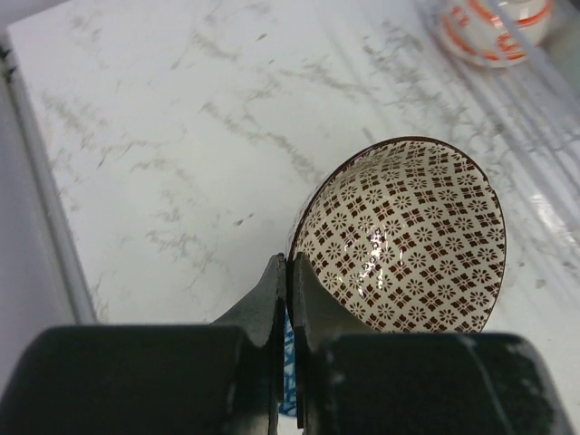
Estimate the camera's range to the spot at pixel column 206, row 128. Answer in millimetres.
406 mm

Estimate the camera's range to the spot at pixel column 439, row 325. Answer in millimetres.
191 mm

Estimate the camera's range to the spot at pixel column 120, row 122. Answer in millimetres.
413 mm

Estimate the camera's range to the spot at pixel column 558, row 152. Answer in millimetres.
378 mm

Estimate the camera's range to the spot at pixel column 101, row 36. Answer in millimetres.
444 mm

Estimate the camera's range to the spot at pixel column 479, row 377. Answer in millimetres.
31 mm

